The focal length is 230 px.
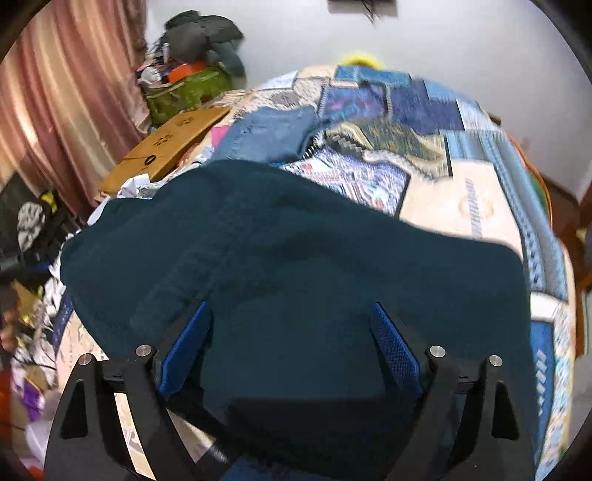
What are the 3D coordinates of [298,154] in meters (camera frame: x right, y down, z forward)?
(0.014, -0.124, 0.298)

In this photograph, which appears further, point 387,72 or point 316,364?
point 387,72

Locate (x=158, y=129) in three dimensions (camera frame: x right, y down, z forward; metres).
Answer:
(-0.547, -0.487, 0.761)

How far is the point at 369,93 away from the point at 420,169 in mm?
382

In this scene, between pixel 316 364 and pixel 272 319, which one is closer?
pixel 316 364

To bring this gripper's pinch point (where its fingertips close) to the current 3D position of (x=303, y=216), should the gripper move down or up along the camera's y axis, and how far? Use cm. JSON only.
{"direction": "up", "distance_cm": 5.9}

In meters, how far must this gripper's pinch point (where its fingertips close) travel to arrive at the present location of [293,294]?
0.009

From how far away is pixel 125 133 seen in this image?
121.2 centimetres

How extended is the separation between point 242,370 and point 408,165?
13.40 inches

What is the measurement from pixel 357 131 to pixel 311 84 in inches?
15.76

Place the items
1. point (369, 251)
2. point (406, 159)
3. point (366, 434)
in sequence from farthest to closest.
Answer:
point (406, 159)
point (369, 251)
point (366, 434)

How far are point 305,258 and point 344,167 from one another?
0.668ft

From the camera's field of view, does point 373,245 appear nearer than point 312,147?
Yes

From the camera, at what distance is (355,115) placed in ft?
1.667

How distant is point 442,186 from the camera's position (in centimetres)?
27.3

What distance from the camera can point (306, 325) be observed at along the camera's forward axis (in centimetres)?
12.0

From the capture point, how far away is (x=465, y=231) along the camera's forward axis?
0.661ft

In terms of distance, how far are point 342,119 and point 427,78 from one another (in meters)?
1.097

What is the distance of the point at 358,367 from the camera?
100mm

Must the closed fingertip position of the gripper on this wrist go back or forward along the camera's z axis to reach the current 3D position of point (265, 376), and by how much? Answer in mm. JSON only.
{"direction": "back", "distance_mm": 28}

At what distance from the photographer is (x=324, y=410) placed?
8.7cm

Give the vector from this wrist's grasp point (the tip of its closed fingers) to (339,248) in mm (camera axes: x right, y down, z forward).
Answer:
(33, -34, 25)

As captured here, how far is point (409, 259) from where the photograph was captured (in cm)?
14.3

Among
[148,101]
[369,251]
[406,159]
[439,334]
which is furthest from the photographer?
[148,101]

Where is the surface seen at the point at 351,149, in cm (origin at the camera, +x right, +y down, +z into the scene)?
(9.9, -15.1, 32.9)

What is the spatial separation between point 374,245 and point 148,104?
202.1cm

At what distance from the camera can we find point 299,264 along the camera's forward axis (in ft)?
0.496
